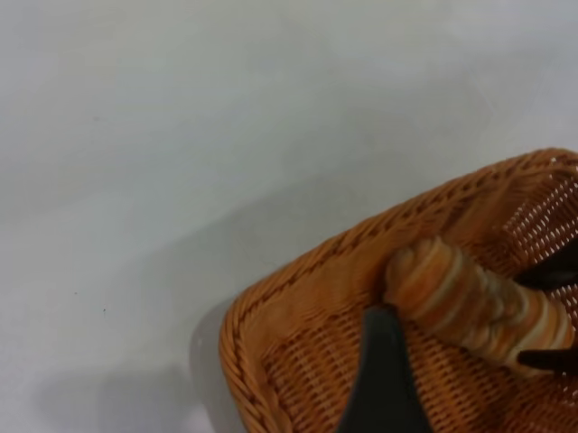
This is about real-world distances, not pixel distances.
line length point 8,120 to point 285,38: 22.7 cm
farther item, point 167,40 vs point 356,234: Point 167,40
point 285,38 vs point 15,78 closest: Point 15,78
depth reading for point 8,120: 39.3 cm
